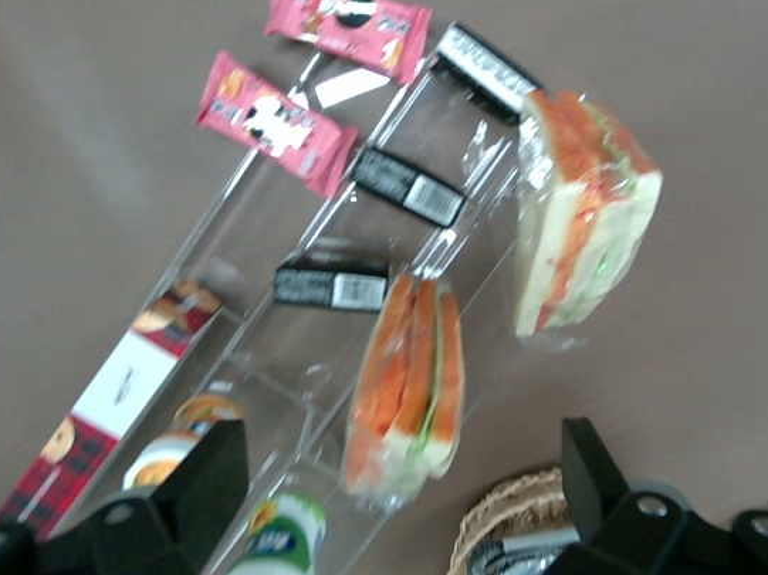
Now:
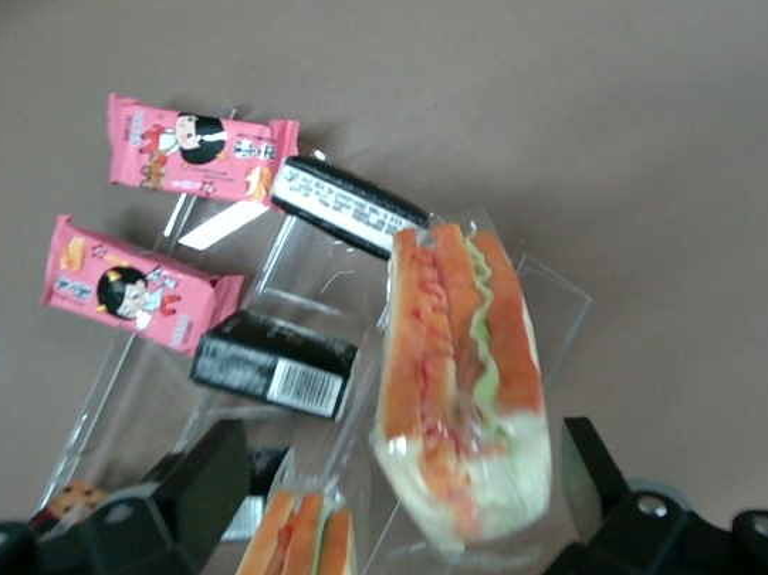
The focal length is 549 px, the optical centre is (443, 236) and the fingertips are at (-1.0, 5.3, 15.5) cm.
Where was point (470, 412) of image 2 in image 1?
[615, 174]
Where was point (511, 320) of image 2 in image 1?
[628, 142]
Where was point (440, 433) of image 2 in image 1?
[595, 184]
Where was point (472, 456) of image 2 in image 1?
[608, 202]
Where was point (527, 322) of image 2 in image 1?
[636, 146]
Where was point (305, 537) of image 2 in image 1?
[428, 303]
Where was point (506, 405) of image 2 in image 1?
[636, 170]
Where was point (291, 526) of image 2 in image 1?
[414, 297]
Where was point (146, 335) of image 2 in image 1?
[279, 162]
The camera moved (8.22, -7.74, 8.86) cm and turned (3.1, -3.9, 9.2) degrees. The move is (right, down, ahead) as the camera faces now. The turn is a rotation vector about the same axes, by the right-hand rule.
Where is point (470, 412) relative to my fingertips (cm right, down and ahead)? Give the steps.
In image 1: (615, 174)
Lens distortion: small
Without the rotation = (615, 174) rotated by (-3.1, 3.9, -9.2) degrees = (646, 173)
Shift in y = 173 - 412 = -239 px
Pixels from centre = 173 - 236 = -63 px
Depth = (focal length * move down - pixels from centre * move ahead) / shift = (549 * (-7.74) - (-63) * 8.86) / (-239) = (-4249.26 - (-558.18)) / (-239) = -3691.08 / (-239) = 15.4 cm
Right of the camera = (x - centre x) * depth / focal length = (470 - 443) * 15.4 / 549 = 0.8 cm
Down from the camera = (y - centre y) * depth / focal length = (412 - 236) * 15.4 / 549 = 4.9 cm
Offset = (right, down, depth) - fingertips = (0.8, 4.9, 15.4) - (-1.0, 5.3, 15.5) = (1.8, -0.4, -0.1) cm
Between the fingers? yes
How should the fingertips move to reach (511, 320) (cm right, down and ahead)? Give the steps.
In image 1: (628, 142)
Lens distortion: small
Without the rotation = (628, 142) rotated by (-3.1, 3.9, -9.2) degrees = (653, 139)
Shift in y = 139 - 320 = -181 px
Pixels from centre = 139 - 236 = -97 px
Depth = (focal length * move down - pixels from centre * move ahead) / shift = (549 * (-7.74) - (-97) * 8.86) / (-181) = (-4249.26 - (-859.42)) / (-181) = -3389.84 / (-181) = 18.7 cm
Right of the camera = (x - centre x) * depth / focal length = (511 - 443) * 18.7 / 549 = 2.3 cm
Down from the camera = (y - centre y) * depth / focal length = (320 - 236) * 18.7 / 549 = 2.9 cm
Offset = (right, down, depth) - fingertips = (2.3, 2.9, 18.7) - (-1.0, 5.3, 15.5) = (3.3, -2.4, 3.2) cm
Between the fingers? no
